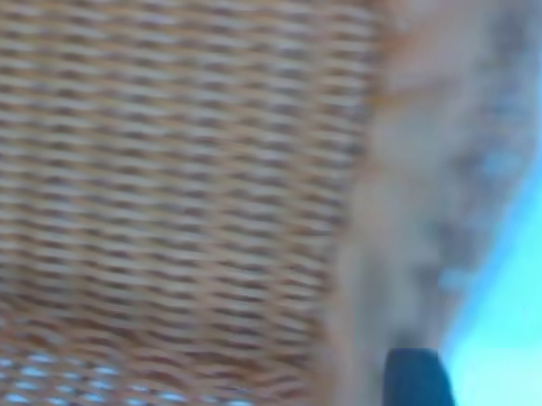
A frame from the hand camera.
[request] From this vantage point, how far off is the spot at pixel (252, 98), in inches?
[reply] 9.7 in
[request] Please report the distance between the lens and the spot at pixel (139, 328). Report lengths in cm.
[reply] 27.2 cm
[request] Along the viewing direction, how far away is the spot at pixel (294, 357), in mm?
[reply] 258 mm
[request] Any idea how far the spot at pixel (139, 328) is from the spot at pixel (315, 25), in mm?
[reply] 117 mm
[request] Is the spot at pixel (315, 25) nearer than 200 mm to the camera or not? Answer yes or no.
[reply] no
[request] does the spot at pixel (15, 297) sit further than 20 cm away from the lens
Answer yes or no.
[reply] yes
